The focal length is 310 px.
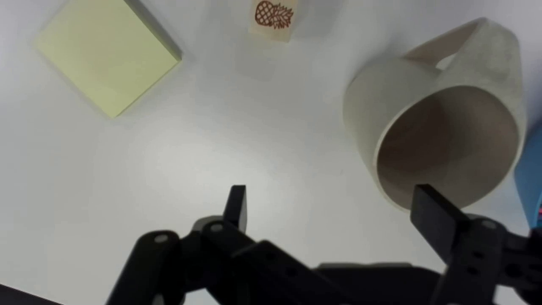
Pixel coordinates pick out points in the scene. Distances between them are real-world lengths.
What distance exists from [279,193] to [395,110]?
16.9 centimetres

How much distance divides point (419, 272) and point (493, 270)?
0.062 feet

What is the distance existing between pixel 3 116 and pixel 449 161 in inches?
14.62

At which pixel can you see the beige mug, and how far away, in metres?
[448,144], 0.221 metres

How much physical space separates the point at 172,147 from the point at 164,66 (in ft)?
0.253

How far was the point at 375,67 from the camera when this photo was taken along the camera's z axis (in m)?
0.234

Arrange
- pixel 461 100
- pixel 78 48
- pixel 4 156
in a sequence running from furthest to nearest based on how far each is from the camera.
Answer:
pixel 4 156, pixel 78 48, pixel 461 100

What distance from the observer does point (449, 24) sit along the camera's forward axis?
0.776ft

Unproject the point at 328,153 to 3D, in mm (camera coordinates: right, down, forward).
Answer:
(51, -1, 287)

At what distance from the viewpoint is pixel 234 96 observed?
0.869ft

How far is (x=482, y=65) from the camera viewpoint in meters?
0.159

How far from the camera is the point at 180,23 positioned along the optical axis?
0.241 metres

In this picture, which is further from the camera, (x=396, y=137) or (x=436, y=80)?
(x=396, y=137)

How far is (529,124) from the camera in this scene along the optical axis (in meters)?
0.267

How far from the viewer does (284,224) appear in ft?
1.063

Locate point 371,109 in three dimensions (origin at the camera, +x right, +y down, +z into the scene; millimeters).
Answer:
(59, -27, 186)

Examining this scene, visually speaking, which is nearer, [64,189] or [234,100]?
[234,100]

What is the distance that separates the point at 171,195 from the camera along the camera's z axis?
0.311 m
